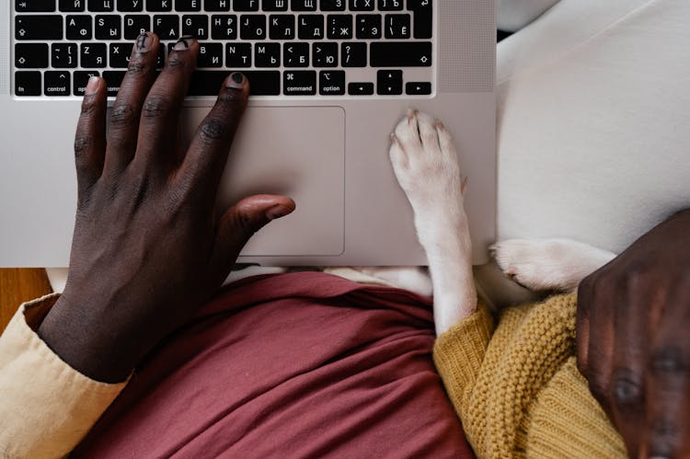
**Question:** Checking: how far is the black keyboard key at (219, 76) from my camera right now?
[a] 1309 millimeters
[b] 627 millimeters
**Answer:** b

